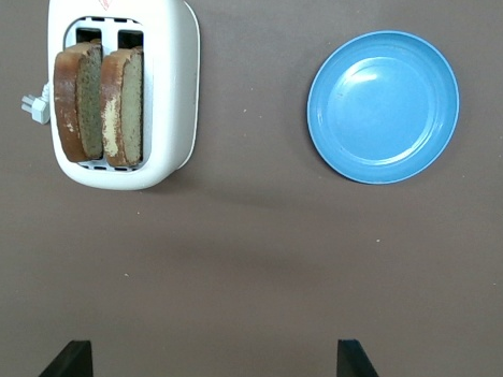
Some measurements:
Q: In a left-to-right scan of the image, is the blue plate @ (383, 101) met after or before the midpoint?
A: After
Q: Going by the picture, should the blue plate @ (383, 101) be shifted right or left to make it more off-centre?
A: Right
